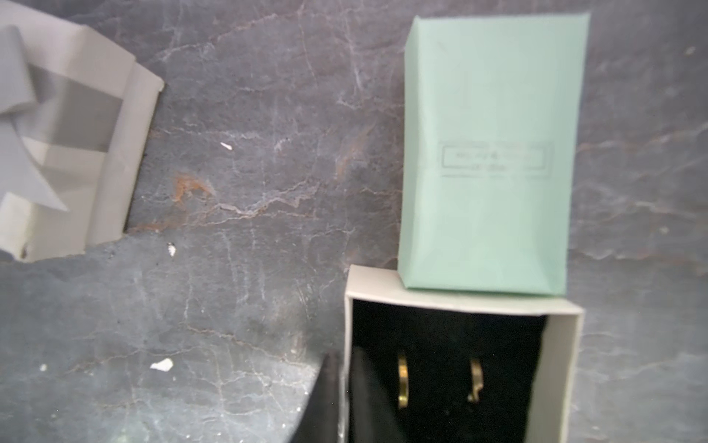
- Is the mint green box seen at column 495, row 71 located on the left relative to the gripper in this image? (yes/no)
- no
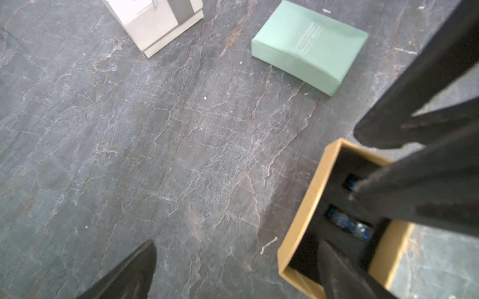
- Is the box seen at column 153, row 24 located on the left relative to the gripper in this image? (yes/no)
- yes
